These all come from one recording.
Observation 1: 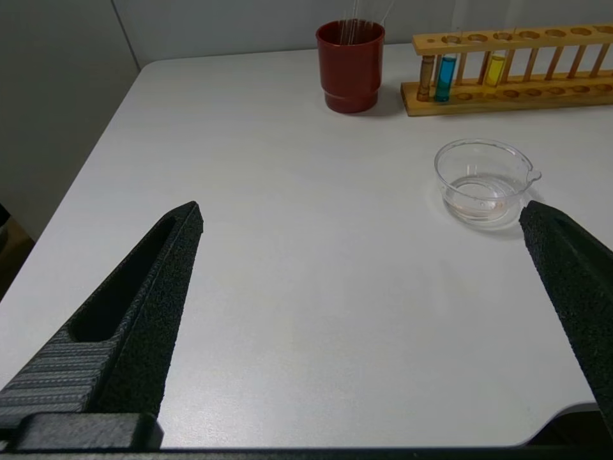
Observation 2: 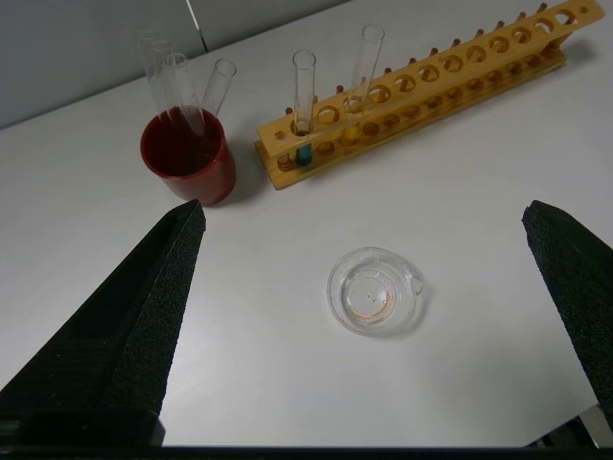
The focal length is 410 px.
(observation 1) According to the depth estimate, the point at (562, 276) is 3.8 inches from the camera.
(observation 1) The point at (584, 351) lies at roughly 3.5 inches from the camera.
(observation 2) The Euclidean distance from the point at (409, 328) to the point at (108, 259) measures 13.4 inches.
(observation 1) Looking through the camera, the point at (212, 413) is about 11.1 inches away.
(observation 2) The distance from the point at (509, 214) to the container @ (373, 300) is 7.5 inches.
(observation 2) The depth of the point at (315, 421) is 16.2 inches.
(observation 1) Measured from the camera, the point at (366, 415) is 10.6 inches away.
